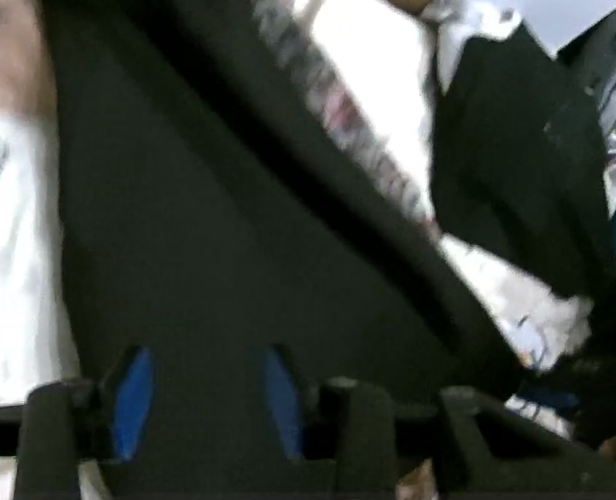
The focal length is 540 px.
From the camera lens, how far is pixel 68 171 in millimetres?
298

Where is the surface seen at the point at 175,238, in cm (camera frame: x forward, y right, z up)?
(32.5, -8.1, 0.7)

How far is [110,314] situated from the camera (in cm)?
28.0

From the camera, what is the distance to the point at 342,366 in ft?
1.22

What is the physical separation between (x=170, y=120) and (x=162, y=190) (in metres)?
0.05

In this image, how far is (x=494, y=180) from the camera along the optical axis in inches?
19.85

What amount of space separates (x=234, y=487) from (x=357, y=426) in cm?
23.9

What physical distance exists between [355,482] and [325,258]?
31.9 centimetres

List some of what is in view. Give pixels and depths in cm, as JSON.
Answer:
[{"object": "black garment", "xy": [182, 169], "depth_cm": 34.3}]

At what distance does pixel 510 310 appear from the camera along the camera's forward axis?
50.2cm

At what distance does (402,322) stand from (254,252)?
0.13 metres

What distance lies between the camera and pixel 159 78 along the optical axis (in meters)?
0.35

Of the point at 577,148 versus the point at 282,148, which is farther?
the point at 577,148

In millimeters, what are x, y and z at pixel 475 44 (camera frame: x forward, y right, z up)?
(558, 195, 225)

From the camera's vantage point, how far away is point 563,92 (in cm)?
58.3

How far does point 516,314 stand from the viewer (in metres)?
0.51

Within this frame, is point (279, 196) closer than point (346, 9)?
Yes

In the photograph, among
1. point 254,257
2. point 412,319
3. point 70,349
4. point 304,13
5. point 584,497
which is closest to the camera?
point 584,497
